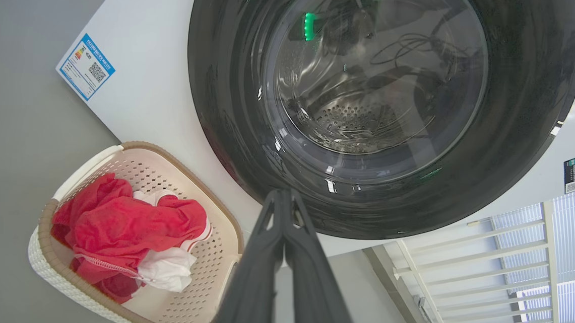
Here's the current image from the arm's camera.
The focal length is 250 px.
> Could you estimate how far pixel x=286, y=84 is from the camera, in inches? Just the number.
13.9
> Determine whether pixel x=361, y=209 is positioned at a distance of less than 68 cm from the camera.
Yes
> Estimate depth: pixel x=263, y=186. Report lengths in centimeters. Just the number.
39.2
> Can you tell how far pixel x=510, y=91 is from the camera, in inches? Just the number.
10.5
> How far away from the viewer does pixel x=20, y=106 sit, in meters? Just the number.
0.352
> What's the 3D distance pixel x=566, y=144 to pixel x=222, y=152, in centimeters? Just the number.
47.0
